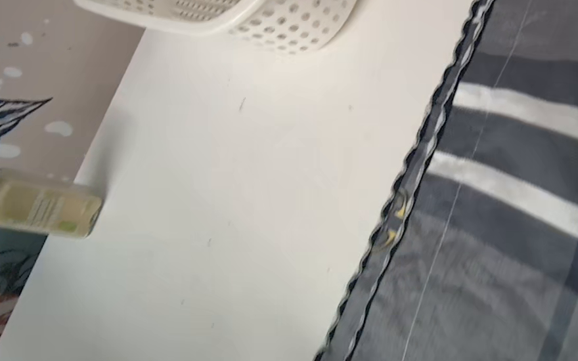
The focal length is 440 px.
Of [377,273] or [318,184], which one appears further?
[318,184]

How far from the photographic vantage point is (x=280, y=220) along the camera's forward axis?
321 millimetres

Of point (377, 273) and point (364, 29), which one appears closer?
point (377, 273)

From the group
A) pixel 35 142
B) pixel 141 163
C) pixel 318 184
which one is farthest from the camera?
pixel 35 142

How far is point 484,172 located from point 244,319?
0.616ft

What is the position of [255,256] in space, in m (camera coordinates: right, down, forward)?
(-0.019, 0.048, 0.329)

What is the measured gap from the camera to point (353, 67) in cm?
30.7

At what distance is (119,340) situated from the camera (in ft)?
1.367

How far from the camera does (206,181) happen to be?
39.0 cm

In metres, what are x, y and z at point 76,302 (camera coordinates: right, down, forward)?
(-0.185, 0.101, 0.480)

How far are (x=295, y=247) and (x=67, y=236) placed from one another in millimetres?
283

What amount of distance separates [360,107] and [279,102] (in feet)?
0.261

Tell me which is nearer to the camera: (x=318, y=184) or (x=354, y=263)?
(x=354, y=263)

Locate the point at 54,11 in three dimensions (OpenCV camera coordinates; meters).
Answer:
(-0.253, -0.181, 0.564)

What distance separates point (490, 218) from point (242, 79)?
249 mm

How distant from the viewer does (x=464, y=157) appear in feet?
0.752

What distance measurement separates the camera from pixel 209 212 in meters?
0.377

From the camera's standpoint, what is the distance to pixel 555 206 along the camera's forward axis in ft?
0.621

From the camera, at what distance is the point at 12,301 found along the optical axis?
0.653m

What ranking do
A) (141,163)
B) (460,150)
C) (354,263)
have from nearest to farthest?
1. (460,150)
2. (354,263)
3. (141,163)

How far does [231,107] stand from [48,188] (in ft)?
0.648

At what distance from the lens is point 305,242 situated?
0.299 metres

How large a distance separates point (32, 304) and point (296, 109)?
0.368m
